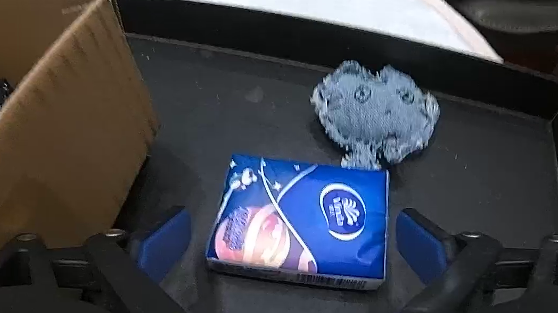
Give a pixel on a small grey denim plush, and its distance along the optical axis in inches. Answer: 376,109, 7.8 inches
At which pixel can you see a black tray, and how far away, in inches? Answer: 469,138, 8.2 inches
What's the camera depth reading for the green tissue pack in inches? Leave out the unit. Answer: no green tissue pack visible
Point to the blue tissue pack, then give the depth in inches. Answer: 304,219, 6.1 inches
